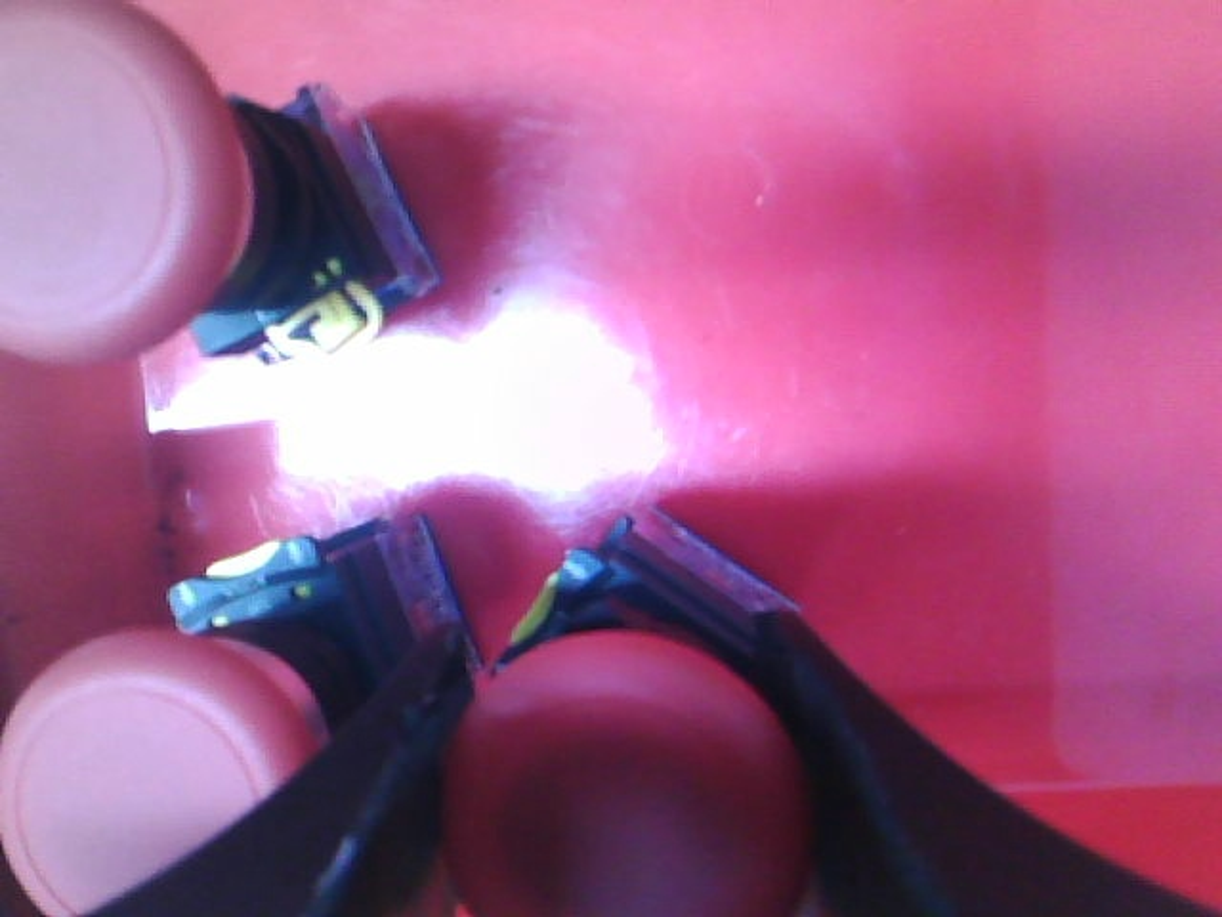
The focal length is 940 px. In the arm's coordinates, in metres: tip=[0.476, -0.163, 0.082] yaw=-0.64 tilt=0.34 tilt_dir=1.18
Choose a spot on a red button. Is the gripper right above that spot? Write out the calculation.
Red button: at (627, 776)
Going straight down, the gripper lands at: (628, 694)
Error right in the picture: about 0.002 m
Error up in the picture: about 0.002 m
Picture right, in the arm's axes = (cos(yaw), sin(yaw)) = (cos(-0.64), sin(-0.64)) = (0.802, -0.597)
Picture up, in the arm's axes = (-sin(yaw), cos(yaw)) = (0.597, 0.802)
Move = error right * picture right + error up * picture up = 0.002 * (0.802, -0.597) + 0.002 * (0.597, 0.802) = (0.003, 0.000) m
Goal = tip + move = (0.476, -0.163) + (0.003, 0.000) = (0.479, -0.163) m
Length of the move = sqrt(0.003^2 + 0.000^2) = 0.003 m
Lined up (within 0.02 m)? 0.003 < 0.02, so yes
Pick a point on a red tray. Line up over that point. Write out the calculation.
Red tray: at (915, 287)
Going straight down, the gripper lands at: (628, 694)
Error right in the picture: about 0.047 m
Error up in the picture: about 0.056 m
Picture right, in the arm's axes = (cos(yaw), sin(yaw)) = (cos(-0.64), sin(-0.64)) = (0.802, -0.597)
Picture up, in the arm's axes = (-sin(yaw), cos(yaw)) = (0.597, 0.802)
Move = error right * picture right + error up * picture up = 0.047 * (0.802, -0.597) + 0.056 * (0.597, 0.802) = (0.071, 0.017) m
Goal = tip + move = (0.476, -0.163) + (0.071, 0.017) = (0.547, -0.146) m
Length of the move = sqrt(0.071^2 + 0.017^2) = 0.073 m
Lined up before the move (within 0.02 m)? 0.073 >= 0.02, so no
